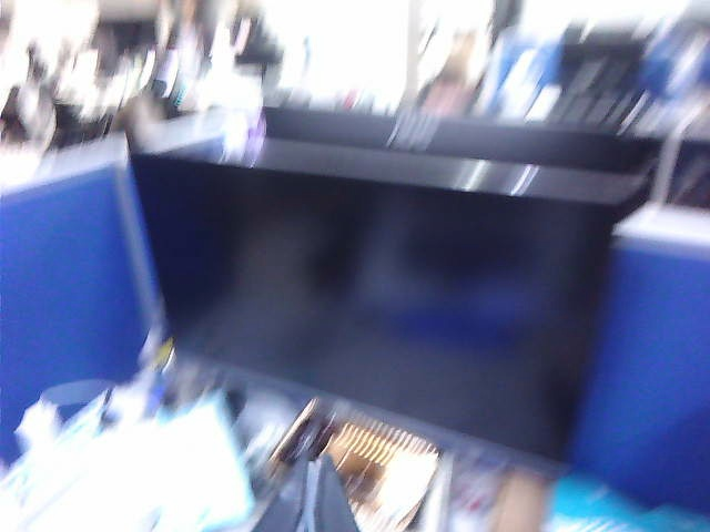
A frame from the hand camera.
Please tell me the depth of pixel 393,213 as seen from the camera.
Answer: around 23.5 inches
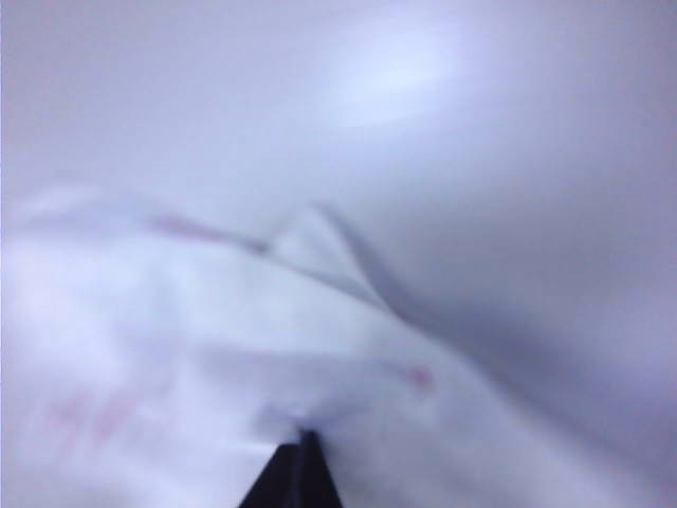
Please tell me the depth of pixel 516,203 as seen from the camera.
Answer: around 3.1 inches
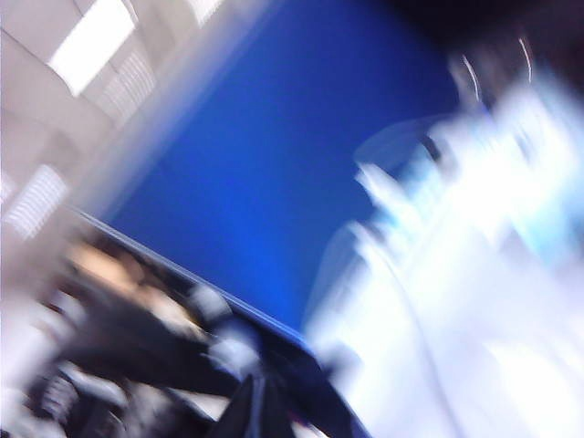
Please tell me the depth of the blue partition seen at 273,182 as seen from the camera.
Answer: around 30.8 inches
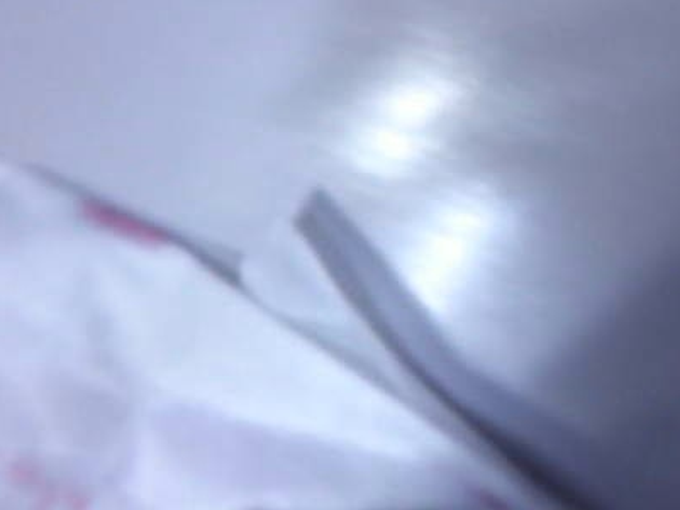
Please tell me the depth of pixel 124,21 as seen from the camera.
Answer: around 3.8 inches
